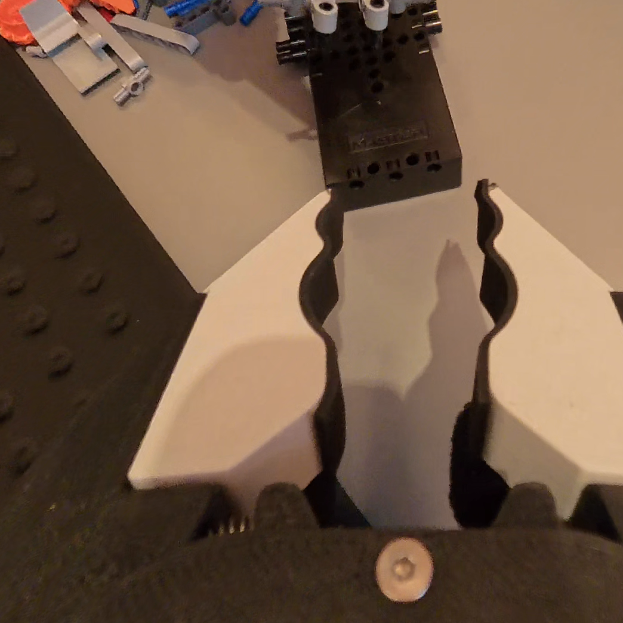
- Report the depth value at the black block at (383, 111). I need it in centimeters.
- It's about 19.3cm away.
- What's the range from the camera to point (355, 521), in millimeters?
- Close to 176mm.
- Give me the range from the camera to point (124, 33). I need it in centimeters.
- I'd say 27.8cm.
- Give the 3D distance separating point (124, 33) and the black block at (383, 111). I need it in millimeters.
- About 174mm.
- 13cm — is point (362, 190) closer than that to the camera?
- no
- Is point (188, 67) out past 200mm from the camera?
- yes
